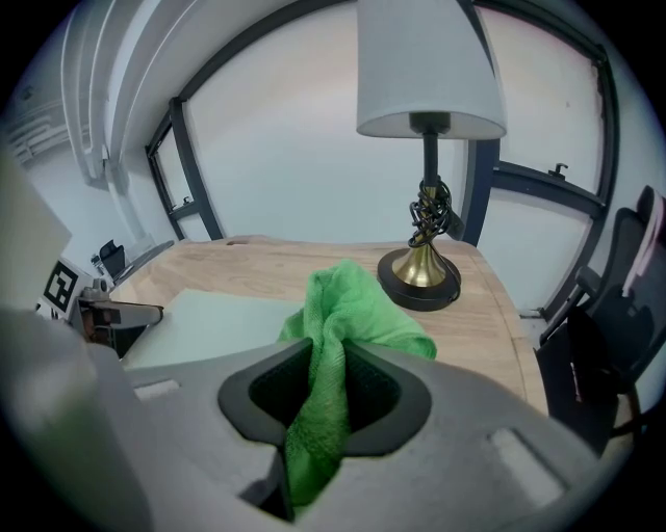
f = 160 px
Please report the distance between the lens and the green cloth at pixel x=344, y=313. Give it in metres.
0.102 m
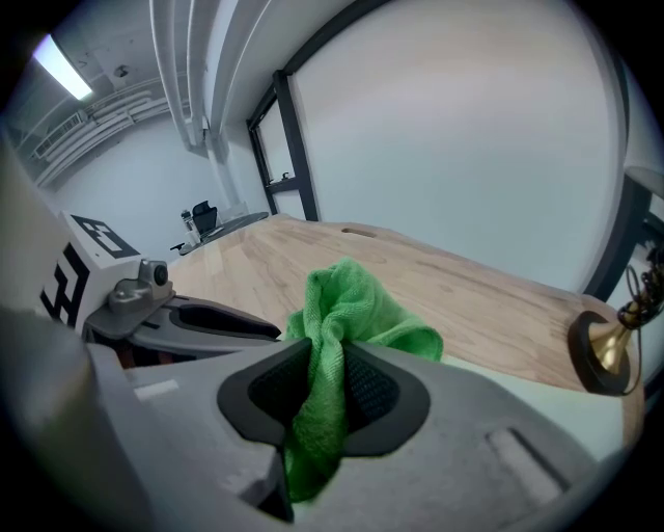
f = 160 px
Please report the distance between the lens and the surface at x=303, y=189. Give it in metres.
1.140 m
